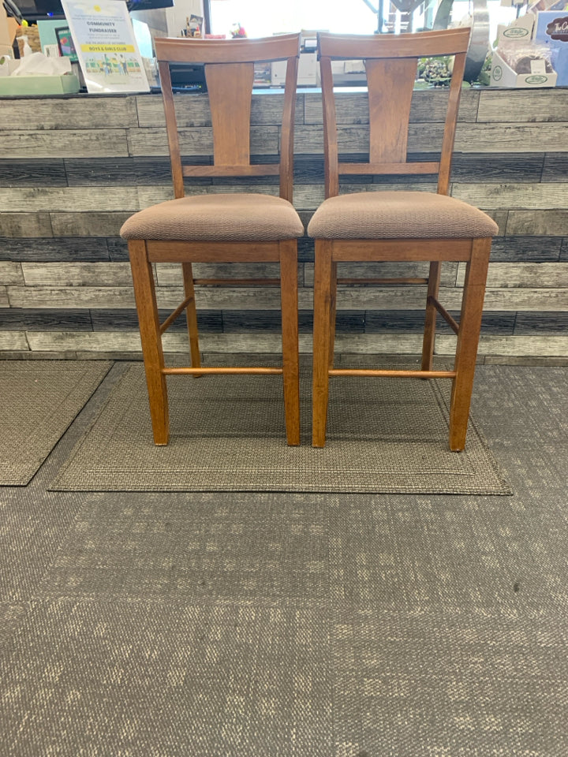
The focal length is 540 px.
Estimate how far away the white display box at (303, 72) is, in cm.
182.3
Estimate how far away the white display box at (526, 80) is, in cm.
159.8
